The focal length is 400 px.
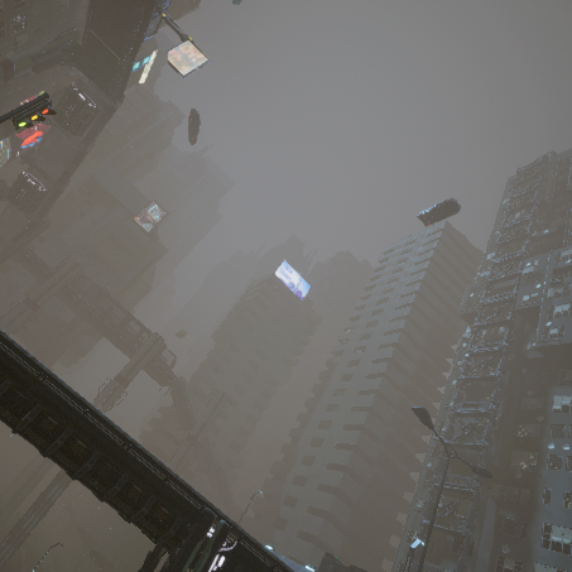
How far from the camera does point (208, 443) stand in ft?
214

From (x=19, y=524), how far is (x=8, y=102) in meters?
48.3

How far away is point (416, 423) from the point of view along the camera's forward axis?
216 feet

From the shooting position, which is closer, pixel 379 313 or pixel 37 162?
pixel 37 162

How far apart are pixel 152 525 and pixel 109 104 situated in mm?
42658

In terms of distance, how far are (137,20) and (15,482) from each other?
7387 centimetres

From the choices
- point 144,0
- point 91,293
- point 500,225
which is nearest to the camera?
point 144,0

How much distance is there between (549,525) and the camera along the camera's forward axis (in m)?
35.4

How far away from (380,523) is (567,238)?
45.4 meters

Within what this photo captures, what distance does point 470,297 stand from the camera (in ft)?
196

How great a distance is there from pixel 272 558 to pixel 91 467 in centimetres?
871

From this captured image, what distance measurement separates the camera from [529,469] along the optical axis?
3944 centimetres

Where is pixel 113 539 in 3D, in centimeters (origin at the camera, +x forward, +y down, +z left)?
(5724, 3482, 2425)

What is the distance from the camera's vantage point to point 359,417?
61.3 metres

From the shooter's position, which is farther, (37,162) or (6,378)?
(37,162)

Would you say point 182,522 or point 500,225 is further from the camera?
point 500,225

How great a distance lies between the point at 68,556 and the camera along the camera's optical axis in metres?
65.2

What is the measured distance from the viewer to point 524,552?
1386 inches

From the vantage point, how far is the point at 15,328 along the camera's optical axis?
51.9 metres

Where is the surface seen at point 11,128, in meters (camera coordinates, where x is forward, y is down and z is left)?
(41.07, -17.50, 30.38)

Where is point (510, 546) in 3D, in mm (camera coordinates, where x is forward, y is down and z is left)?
(36186, 20801, -17925)

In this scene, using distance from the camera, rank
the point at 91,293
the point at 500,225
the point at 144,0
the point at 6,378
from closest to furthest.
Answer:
the point at 6,378, the point at 144,0, the point at 91,293, the point at 500,225

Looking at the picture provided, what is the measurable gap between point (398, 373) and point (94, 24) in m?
60.4
